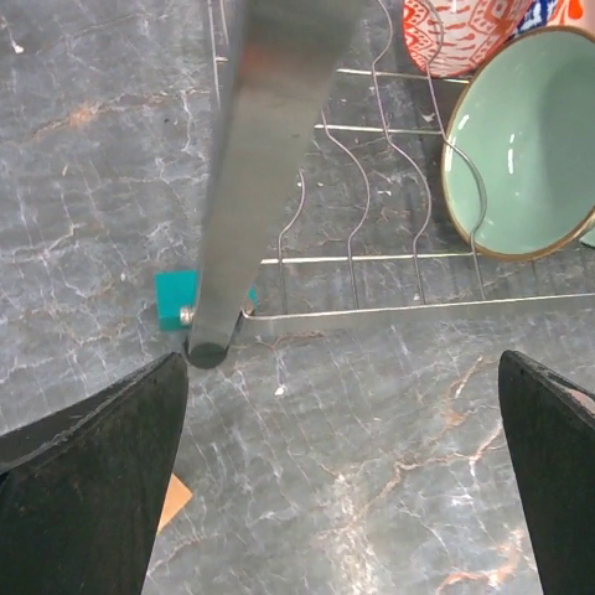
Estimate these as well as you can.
* **the teal block located at (172, 298) camera range:** 280 mm
* **the pale green bowl located at (539, 138) offset left or right:** right by 113 mm
* **left or right the teal block located at (172, 298):** left
